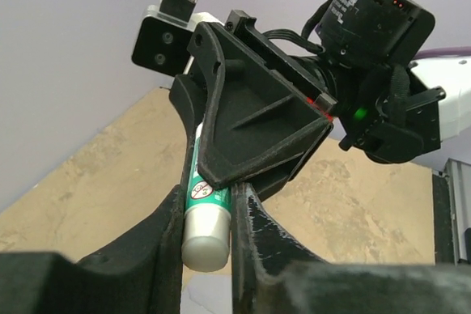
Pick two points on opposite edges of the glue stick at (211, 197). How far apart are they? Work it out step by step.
True size ~ 1.6 cm
Edges: (187, 197), (229, 198)
Size in pixels = sqrt((229 - 187)**2 + (198 - 197)**2) = 42 px
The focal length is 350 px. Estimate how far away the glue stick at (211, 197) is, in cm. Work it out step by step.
Distance = focal length * true size / size in pixels = 350 * 1.6 / 42 = 13.3 cm
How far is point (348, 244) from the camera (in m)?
0.590
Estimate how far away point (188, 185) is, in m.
0.139
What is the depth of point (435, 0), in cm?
60.8
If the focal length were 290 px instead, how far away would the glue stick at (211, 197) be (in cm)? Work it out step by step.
Distance = focal length * true size / size in pixels = 290 * 1.6 / 42 = 11.0 cm
